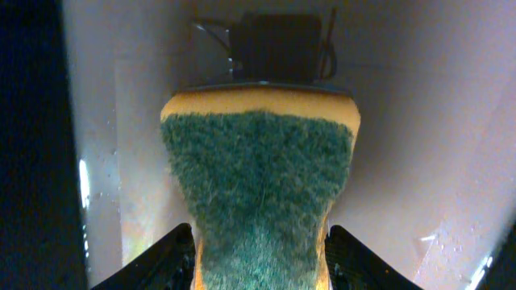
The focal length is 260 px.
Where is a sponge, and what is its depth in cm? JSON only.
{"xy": [259, 140], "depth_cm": 6.7}
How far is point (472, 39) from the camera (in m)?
0.081
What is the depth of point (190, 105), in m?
0.067
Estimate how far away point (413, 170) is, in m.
0.097
